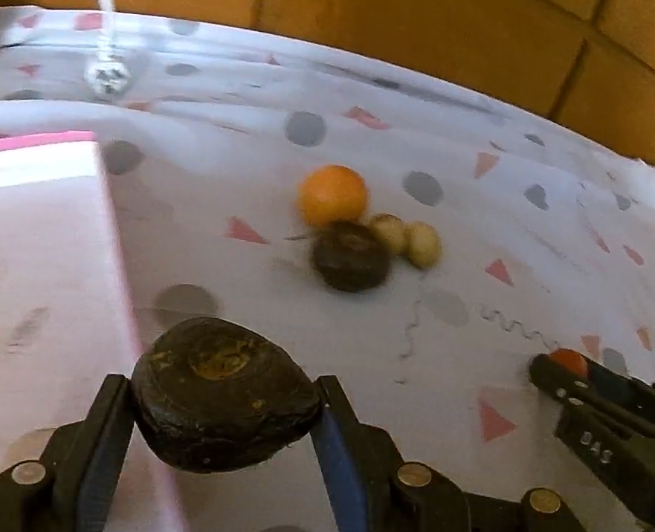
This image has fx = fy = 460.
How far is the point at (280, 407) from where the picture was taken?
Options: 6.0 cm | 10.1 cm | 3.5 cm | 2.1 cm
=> 10.1 cm
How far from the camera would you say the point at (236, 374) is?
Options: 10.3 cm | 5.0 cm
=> 10.3 cm
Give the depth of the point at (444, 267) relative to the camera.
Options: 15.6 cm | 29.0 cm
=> 29.0 cm
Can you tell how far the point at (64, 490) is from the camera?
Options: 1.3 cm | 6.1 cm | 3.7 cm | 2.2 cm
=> 6.1 cm
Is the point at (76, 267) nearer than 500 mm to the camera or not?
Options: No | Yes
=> Yes
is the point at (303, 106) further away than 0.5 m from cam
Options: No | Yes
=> No
